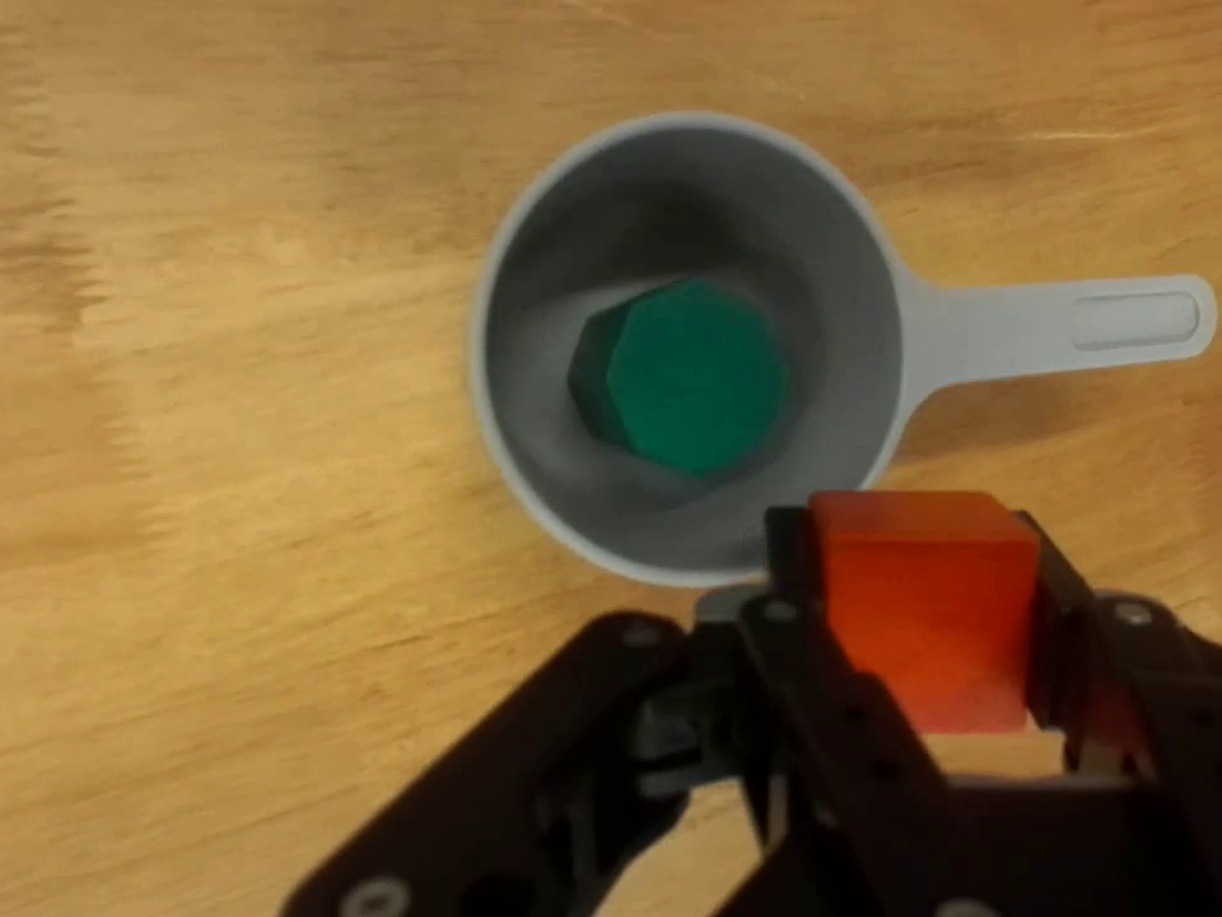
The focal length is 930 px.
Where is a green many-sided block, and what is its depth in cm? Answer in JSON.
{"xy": [676, 377], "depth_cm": 18.6}
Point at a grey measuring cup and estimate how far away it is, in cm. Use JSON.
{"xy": [688, 195], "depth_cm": 20.0}
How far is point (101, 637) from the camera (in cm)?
19.4
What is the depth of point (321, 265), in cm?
20.2
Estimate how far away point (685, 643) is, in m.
0.126
